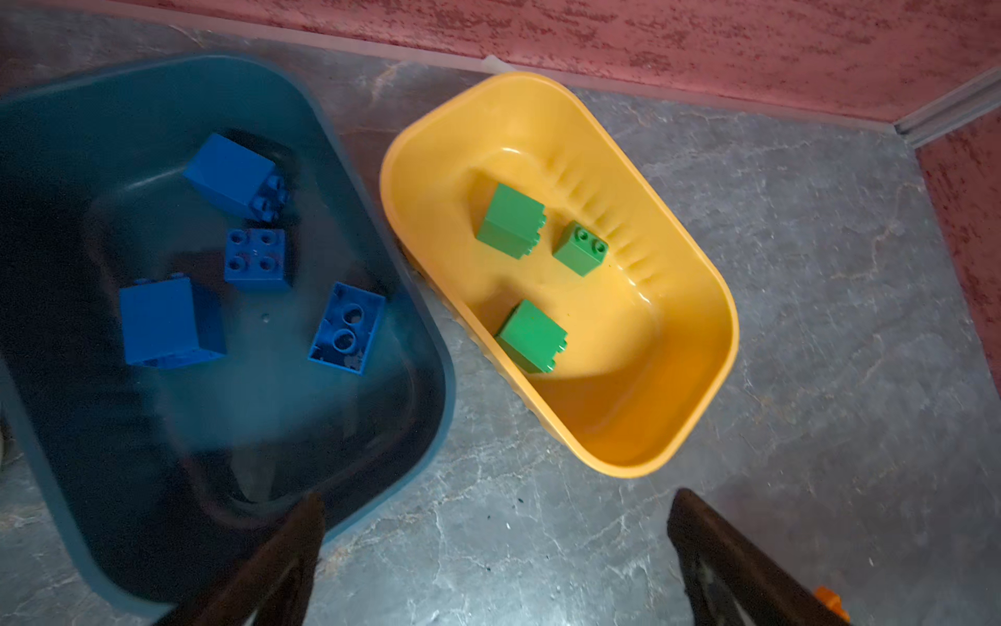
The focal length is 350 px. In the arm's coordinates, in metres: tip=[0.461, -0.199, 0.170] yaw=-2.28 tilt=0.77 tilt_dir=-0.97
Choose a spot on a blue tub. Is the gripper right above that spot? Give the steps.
Blue tub: pixel (172, 461)
Where the gripper would land: (435, 455)
Error right in the image ≈ -0.145 m
Error up in the image ≈ 0.000 m
Image right, in the arm's axes = (cos(yaw), sin(yaw)) = (cos(-2.28), sin(-2.28)) = (-0.651, -0.759)
Image up, in the arm's axes = (-sin(yaw), cos(yaw)) = (0.759, -0.651)
Move = error right × image right + error up × image up = -0.145 × (-0.651, -0.759) + 0.000 × (0.759, -0.651) = (0.094, 0.110) m
Target = tip + move = (0.461, -0.199) + (0.094, 0.110) = (0.555, -0.089) m
Distance to move = √(0.094² + 0.110²) = 0.145 m
Lined up (within 0.02 m)? 0.145 ≥ 0.02, so no
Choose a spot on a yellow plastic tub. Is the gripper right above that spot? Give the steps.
Yellow plastic tub: pixel (648, 316)
Where the gripper would land: (435, 455)
Error right in the image ≈ 0.175 m
Error up in the image ≈ 0.100 m
Image right, in the arm's axes = (cos(yaw), sin(yaw)) = (cos(-2.28), sin(-2.28)) = (-0.651, -0.759)
Image up, in the arm's axes = (-sin(yaw), cos(yaw)) = (0.759, -0.651)
Move = error right × image right + error up × image up = 0.175 × (-0.651, -0.759) + 0.100 × (0.759, -0.651) = (-0.038, -0.198) m
Target = tip + move = (0.461, -0.199) + (-0.038, -0.198) = (0.423, -0.397) m
Distance to move = √((-0.038)² + (-0.198)²) = 0.202 m
Lined up (within 0.02 m)? 0.202 ≥ 0.02, so no
